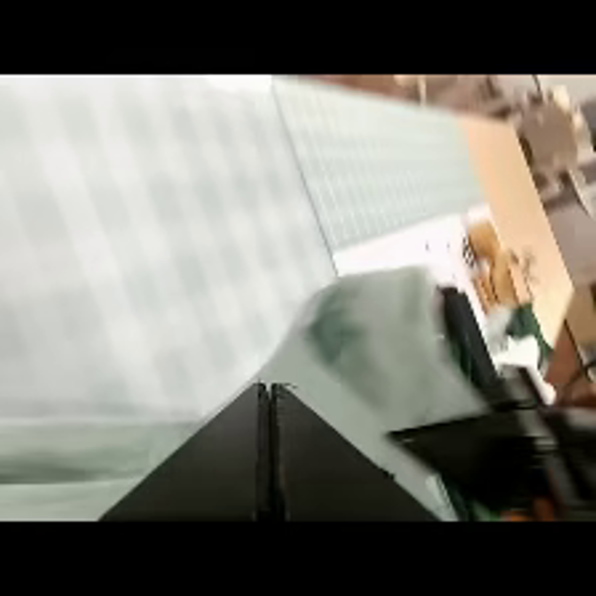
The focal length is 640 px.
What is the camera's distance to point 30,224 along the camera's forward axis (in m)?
0.49

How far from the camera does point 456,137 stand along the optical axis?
67.33 inches

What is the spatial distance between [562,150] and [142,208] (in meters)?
3.30

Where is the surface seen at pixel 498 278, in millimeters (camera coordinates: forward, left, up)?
(1617, -559, 77)

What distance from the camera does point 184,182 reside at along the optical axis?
26.47 inches

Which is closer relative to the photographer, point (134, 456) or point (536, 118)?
point (134, 456)

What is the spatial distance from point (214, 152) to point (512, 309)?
114.0cm

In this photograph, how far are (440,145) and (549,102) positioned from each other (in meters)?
2.10

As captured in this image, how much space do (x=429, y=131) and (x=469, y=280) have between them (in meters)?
0.38

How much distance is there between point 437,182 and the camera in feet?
4.75

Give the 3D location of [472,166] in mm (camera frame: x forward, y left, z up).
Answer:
(1758, -535, 391)

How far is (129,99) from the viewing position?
0.64 m

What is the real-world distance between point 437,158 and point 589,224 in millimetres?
2651

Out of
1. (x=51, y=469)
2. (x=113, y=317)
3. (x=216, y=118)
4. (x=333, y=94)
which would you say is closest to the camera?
(x=51, y=469)

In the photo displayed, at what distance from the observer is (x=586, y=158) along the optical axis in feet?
11.09

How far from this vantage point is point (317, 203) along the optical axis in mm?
920

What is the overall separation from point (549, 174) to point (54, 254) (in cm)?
350.0

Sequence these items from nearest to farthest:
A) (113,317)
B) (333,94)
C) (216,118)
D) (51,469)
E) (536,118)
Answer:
(51,469) → (113,317) → (216,118) → (333,94) → (536,118)

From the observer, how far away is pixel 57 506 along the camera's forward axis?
0.45m

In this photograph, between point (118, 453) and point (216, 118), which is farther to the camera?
point (216, 118)

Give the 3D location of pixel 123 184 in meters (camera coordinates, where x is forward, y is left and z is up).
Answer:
(0.594, 0.143, 0.115)

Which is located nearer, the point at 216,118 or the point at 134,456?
the point at 134,456

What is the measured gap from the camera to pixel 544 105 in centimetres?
330.1
